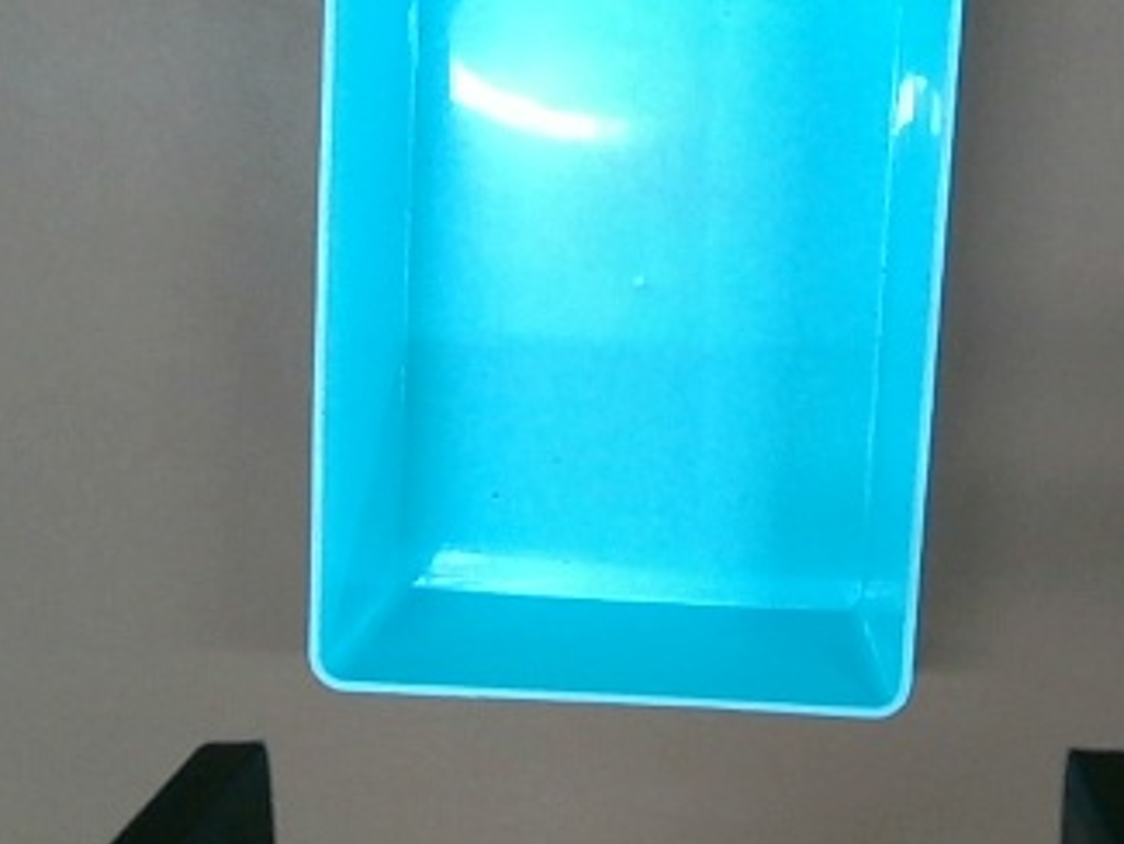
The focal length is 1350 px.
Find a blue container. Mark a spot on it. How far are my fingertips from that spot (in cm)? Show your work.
Where the fingertips would meet: pixel (666, 826), depth: about 16.4 cm
Blue container: pixel (645, 122), depth: about 61.1 cm
Ahead = object depth - fingertip depth = 61.1 - 16.4 = 44.7 cm
Right of the fingertips: about -3.8 cm
Down from the fingertips: about -15.2 cm
Total distance = sqrt(ahead^2 + right^2 + down^2) = sqrt(44.7^2 + (-3.8)^2 + (-15.2)^2) = 47.4 cm
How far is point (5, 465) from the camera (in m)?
0.62
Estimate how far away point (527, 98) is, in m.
0.61
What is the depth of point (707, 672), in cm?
56.4
